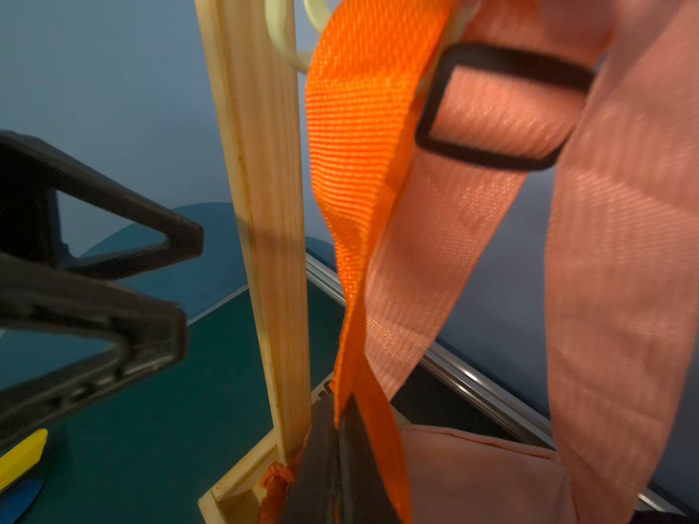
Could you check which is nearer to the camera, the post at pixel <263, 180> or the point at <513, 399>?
the post at pixel <263, 180>

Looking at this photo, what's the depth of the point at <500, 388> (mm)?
447 millimetres

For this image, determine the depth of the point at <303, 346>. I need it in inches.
10.8 inches

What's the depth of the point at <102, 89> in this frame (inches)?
14.9 inches

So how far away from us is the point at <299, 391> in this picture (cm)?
30.5 centimetres

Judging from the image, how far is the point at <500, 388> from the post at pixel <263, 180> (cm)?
44.3 centimetres

